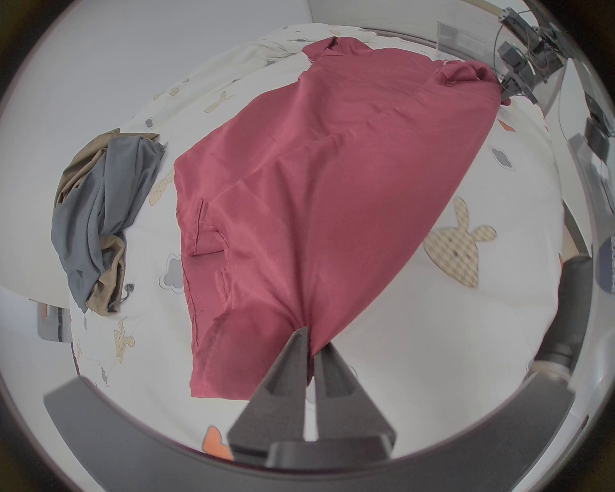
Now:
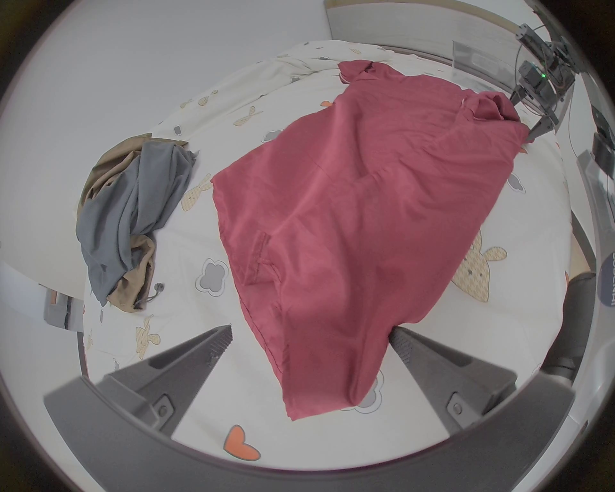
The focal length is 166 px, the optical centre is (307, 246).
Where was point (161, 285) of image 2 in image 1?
[131, 286]
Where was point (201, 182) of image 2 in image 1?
[168, 173]
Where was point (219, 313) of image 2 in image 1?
[180, 309]
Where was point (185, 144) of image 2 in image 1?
[156, 137]
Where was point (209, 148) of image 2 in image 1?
[177, 138]
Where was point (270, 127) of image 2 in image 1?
[238, 109]
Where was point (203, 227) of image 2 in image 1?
[167, 221]
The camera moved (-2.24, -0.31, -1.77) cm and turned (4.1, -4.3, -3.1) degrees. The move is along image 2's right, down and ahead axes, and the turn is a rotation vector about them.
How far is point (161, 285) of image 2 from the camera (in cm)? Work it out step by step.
Same point in image 1: (131, 286)
Lens distortion: too large to triangulate
Estimated depth ≈ 19.3 cm
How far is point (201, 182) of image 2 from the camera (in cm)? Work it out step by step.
Same point in image 1: (168, 173)
Lens distortion: too large to triangulate
Estimated depth ≈ 27.0 cm
